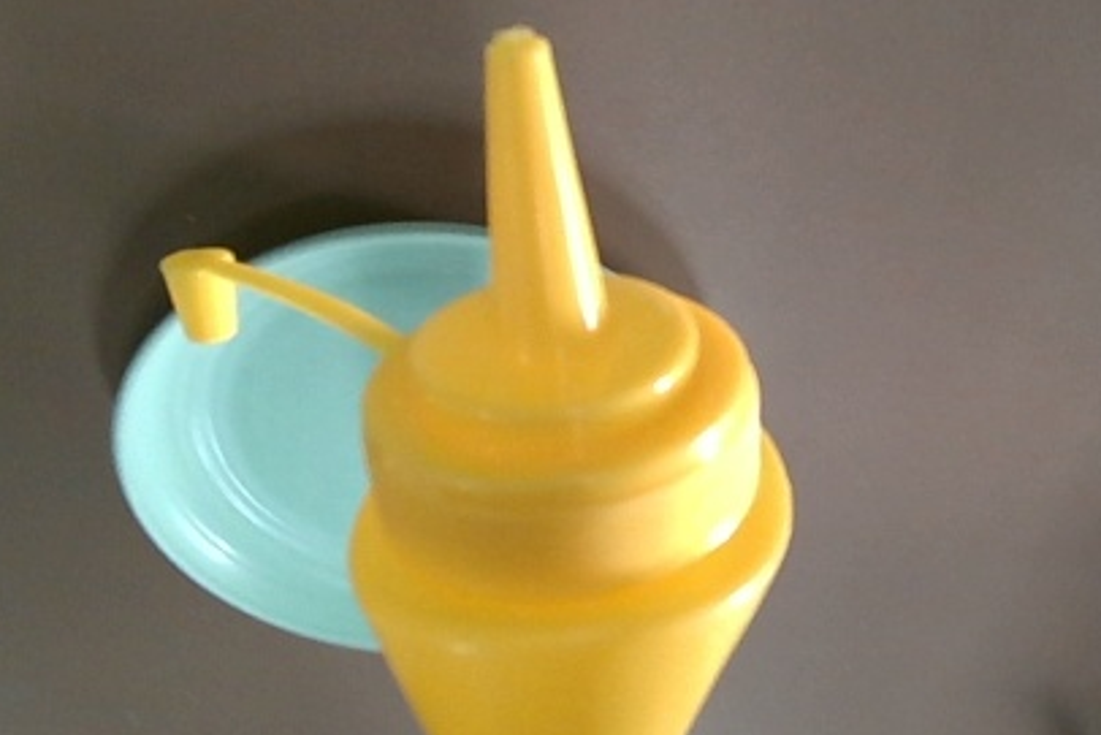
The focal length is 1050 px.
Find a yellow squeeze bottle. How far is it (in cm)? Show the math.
Pixel: (568, 546)
Edges: (363, 602), (758, 392)
Size in pixels = √((758 − 363)² + (602 − 392)²) = 447 px
Physical size ≈ 4.0 cm
Distance = focal length × physical size ÷ size in pixels = 1050 × 4.0 ÷ 447 = 9.4 cm
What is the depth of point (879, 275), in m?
0.358
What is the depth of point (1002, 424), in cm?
41.4
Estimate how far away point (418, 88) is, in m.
0.292
